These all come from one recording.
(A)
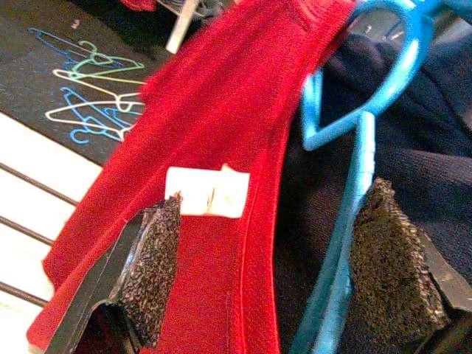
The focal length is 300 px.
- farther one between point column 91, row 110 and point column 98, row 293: Point column 91, row 110.
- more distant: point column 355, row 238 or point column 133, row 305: Point column 355, row 238.
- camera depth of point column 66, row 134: 35.7 in.
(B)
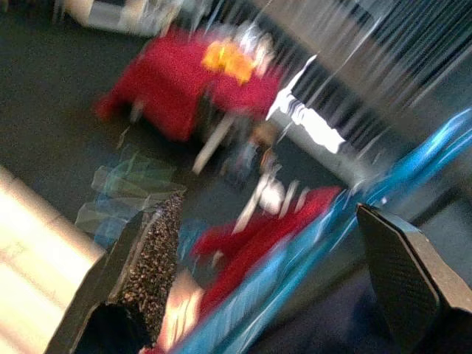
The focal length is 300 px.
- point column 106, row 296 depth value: 2.6 in.
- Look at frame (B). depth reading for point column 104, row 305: 2.5 in.
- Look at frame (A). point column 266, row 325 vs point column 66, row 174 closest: Point column 266, row 325.
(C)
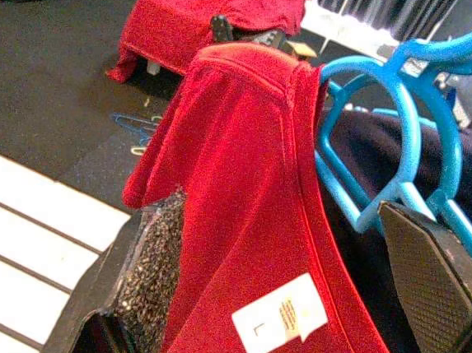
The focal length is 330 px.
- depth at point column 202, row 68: 10.2 in.
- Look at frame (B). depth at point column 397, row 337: 3.1 in.
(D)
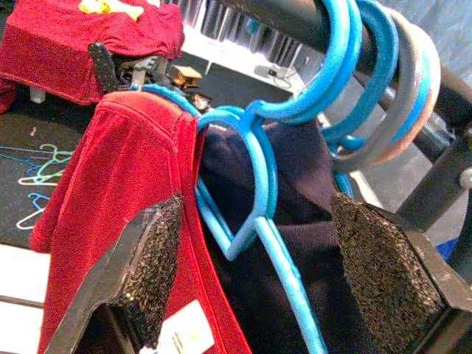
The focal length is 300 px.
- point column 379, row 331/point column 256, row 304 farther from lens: Point column 256, row 304.
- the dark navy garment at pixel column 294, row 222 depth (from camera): 4.6 in.
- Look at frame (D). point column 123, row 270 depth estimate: 2.7 in.
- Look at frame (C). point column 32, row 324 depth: 30.1 in.
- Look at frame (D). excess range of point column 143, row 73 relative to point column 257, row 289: 47.4 in.
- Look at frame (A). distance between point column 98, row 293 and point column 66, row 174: 35.4 in.
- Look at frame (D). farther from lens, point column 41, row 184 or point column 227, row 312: Point column 41, row 184.
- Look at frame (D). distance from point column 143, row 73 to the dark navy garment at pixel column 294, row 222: 53.4 in.
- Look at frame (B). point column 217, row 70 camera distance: 52.1 in.
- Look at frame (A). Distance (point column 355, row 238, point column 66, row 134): 39.1 in.
